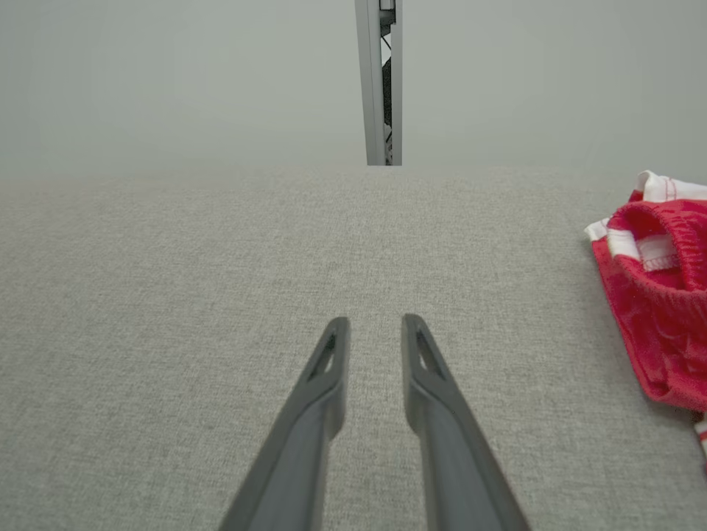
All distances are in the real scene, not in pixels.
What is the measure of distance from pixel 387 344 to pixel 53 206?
38.1 centimetres

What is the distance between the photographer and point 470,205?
0.982 feet

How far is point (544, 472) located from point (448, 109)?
61.2 cm

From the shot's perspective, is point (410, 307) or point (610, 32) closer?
point (410, 307)

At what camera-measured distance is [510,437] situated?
14.1cm

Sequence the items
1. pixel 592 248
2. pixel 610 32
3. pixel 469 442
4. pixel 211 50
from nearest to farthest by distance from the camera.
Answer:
1. pixel 469 442
2. pixel 592 248
3. pixel 610 32
4. pixel 211 50

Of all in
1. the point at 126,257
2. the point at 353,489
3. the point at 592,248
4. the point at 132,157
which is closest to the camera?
the point at 353,489

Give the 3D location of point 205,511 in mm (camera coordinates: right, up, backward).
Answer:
(-56, -92, -131)

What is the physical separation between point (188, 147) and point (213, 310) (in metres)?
0.62

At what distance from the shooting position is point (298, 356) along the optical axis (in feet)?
0.60

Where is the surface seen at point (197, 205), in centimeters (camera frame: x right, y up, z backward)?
(-13.8, 5.3, -33.4)

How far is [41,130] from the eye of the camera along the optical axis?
748 mm

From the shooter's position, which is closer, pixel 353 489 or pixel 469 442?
pixel 469 442

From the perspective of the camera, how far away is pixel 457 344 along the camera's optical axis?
0.590ft

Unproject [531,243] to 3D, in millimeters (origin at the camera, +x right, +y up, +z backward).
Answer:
(122, 15, -246)

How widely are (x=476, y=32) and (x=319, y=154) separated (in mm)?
318

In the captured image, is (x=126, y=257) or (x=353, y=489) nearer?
(x=353, y=489)

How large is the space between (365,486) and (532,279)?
0.15m

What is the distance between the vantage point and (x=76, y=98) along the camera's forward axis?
0.70m

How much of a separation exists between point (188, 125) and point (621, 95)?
738mm

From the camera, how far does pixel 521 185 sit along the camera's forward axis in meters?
0.33

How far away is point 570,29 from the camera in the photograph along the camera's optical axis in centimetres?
53.2

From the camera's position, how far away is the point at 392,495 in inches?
5.05
